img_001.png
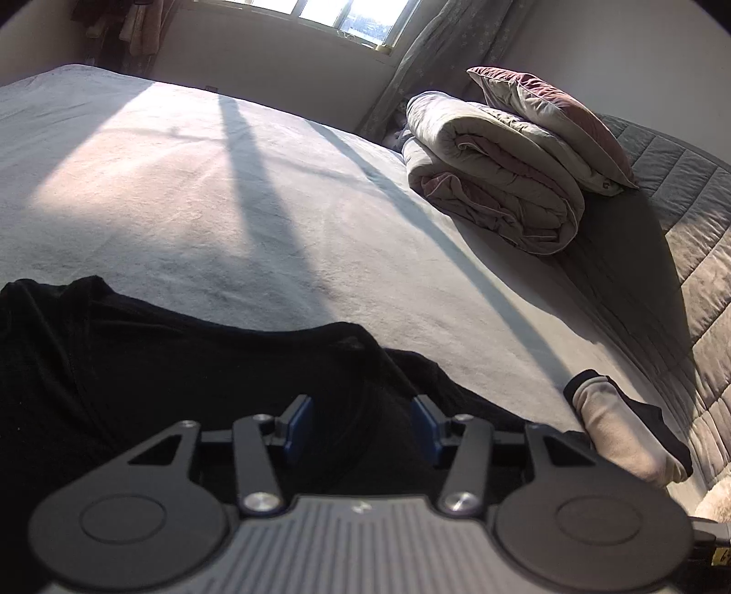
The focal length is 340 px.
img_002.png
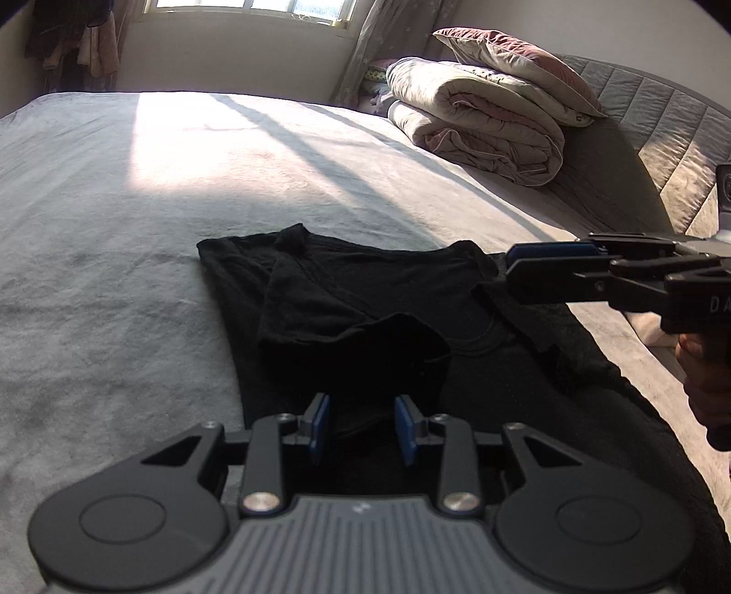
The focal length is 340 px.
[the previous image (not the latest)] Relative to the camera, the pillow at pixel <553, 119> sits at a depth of 66.8 centimeters.
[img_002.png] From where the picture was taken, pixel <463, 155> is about 85.4 centimeters away.
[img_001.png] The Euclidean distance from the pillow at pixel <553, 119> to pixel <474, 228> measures 39.0 centimeters.
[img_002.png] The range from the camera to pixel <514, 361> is 24.4 centimeters.
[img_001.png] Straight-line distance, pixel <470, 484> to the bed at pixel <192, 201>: 38.7 centimeters.
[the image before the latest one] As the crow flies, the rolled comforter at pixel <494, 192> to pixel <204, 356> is 81.8 centimeters.
